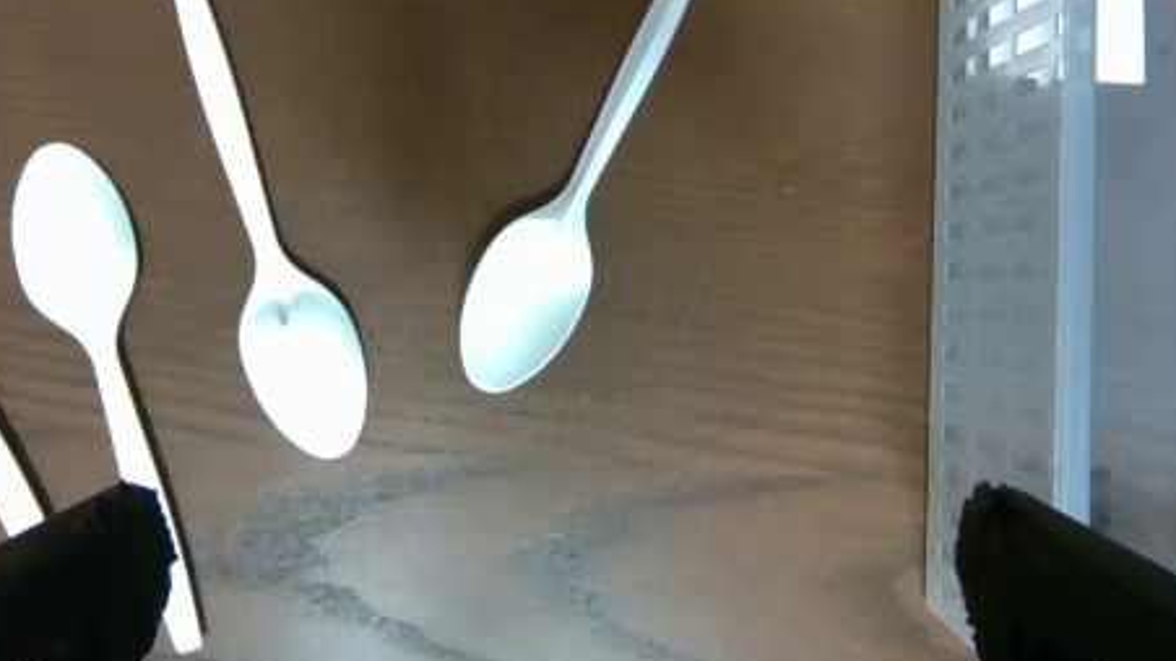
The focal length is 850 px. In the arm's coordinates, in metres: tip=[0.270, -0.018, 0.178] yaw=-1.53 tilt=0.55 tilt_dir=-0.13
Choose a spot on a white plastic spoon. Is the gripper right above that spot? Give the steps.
White plastic spoon: at (297, 334)
Going straight down, the gripper lands at: (491, 378)
Offset right in the picture: about -0.063 m
Offset up in the picture: about 0.014 m
Picture right, in the arm's axes = (cos(yaw), sin(yaw)) = (cos(-1.53), sin(-1.53)) = (0.041, -0.999)
Picture up, in the arm's axes = (-sin(yaw), cos(yaw)) = (0.999, 0.041)
Move = offset right * picture right + offset up * picture up = -0.063 * (0.041, -0.999) + 0.014 * (0.999, 0.041) = (0.011, 0.064) m
Target = tip + move = (0.270, -0.018) + (0.011, 0.064) = (0.281, 0.046) m
Distance to move = sqrt(0.011^2 + 0.064^2) = 0.065 m
Lined up (within 0.02 m)? 0.065 >= 0.02, so no
